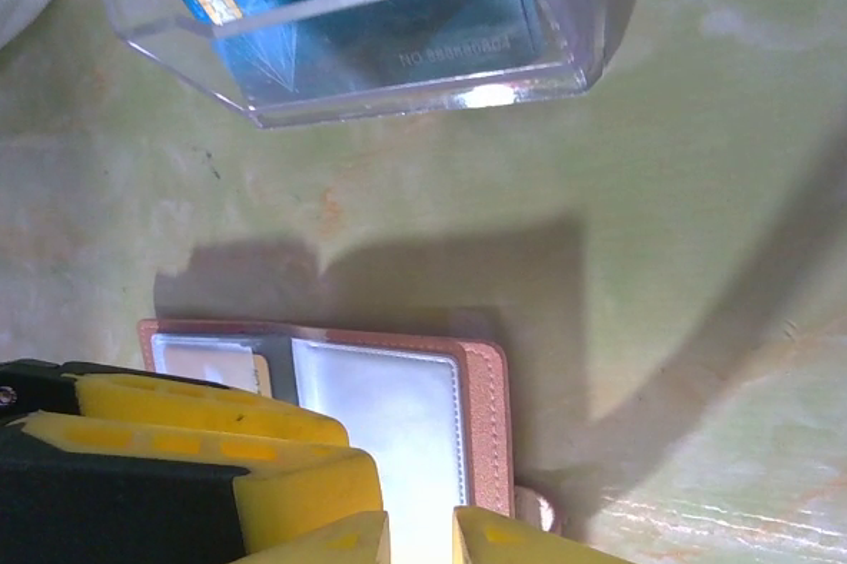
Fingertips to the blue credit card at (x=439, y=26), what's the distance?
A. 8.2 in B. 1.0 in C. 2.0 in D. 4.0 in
D. 4.0 in
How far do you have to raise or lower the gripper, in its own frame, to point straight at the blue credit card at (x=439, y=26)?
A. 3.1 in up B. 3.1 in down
A. 3.1 in up
